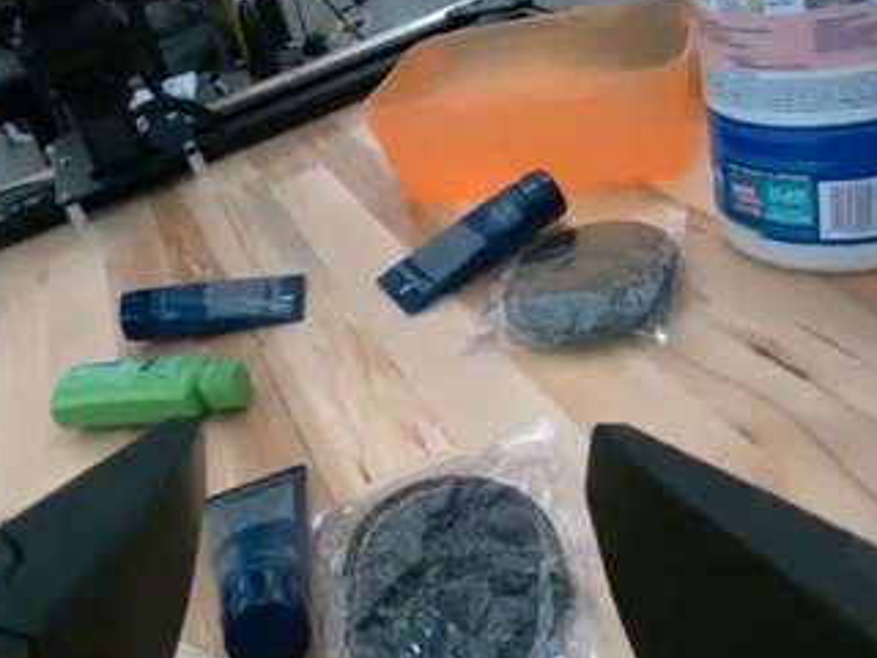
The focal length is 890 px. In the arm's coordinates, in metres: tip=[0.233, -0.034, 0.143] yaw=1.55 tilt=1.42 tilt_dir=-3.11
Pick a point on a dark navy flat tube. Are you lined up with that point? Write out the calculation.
Dark navy flat tube: pixel (253, 563)
Spot straight below the gripper: below the picture
Error right in the picture: about -0.077 m
Error up in the picture: about 0.134 m
Picture right, in the arm's axes = (cos(yaw), sin(yaw)) = (cos(1.55), sin(1.55)) = (0.021, 1.000)
Picture up, in the arm's axes = (-sin(yaw), cos(yaw)) = (-1.000, 0.021)
Move = error right * picture right + error up * picture up = -0.077 * (0.021, 1.000) + 0.134 * (-1.000, 0.021) = (-0.136, -0.074) m
Goal = tip + move = (0.233, -0.034) + (-0.136, -0.074) = (0.097, -0.108) m
Distance to move = sqrt((-0.136)^2 + (-0.074)^2) = 0.155 m
Lined up (within 0.02 m)? 0.155 >= 0.02, so no
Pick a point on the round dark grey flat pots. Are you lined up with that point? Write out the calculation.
Round dark grey flat pots: pixel (448, 577)
Spot straight below the gripper: below the picture
Error right in the picture: about -0.015 m
Error up in the picture: about 0.126 m
Picture right, in the arm's axes = (cos(yaw), sin(yaw)) = (cos(1.55), sin(1.55)) = (0.021, 1.000)
Picture up, in the arm's axes = (-sin(yaw), cos(yaw)) = (-1.000, 0.021)
Move = error right * picture right + error up * picture up = -0.015 * (0.021, 1.000) + 0.126 * (-1.000, 0.021) = (-0.126, -0.012) m
Goal = tip + move = (0.233, -0.034) + (-0.126, -0.012) = (0.107, -0.046) m
Distance to move = sqrt((-0.126)^2 + (-0.012)^2) = 0.127 m
Lined up (within 0.02 m)? 0.127 >= 0.02, so no
